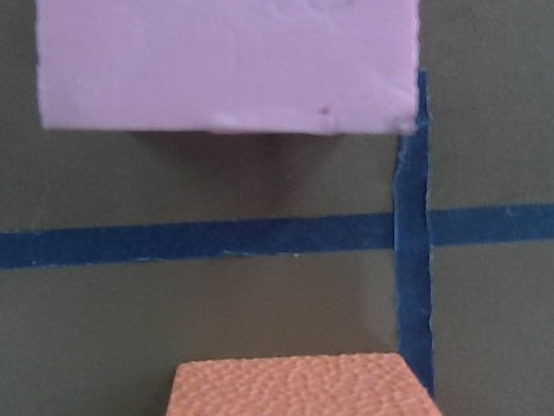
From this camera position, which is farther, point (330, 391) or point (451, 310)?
point (451, 310)

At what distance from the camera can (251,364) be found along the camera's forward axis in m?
0.166

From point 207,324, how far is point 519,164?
9.4 centimetres

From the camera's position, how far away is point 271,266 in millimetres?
169

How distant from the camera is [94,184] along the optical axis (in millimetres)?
162

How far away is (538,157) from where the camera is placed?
169 mm

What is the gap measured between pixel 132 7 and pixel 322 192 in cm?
8.1

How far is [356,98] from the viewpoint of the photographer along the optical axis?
0.104 meters

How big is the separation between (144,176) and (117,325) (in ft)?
0.135

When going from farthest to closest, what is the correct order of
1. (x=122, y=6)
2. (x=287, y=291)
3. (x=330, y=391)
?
(x=287, y=291)
(x=330, y=391)
(x=122, y=6)

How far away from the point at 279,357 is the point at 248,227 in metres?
0.037

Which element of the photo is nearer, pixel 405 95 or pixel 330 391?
pixel 405 95

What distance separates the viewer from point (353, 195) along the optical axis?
16.7cm

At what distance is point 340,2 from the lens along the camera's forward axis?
0.101 m

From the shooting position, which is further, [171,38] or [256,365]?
[256,365]

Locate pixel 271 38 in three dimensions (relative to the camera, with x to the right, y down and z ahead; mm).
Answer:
(-1, -28, 101)

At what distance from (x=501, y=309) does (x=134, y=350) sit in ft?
0.329

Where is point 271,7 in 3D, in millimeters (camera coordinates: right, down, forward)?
(-1, -33, 101)

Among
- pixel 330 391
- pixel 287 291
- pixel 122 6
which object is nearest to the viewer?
pixel 122 6

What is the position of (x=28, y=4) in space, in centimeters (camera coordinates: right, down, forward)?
(-6.3, -5.2, 15.4)

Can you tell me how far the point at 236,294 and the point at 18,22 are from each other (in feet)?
0.299

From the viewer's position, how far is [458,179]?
168 mm

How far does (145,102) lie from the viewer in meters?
0.102
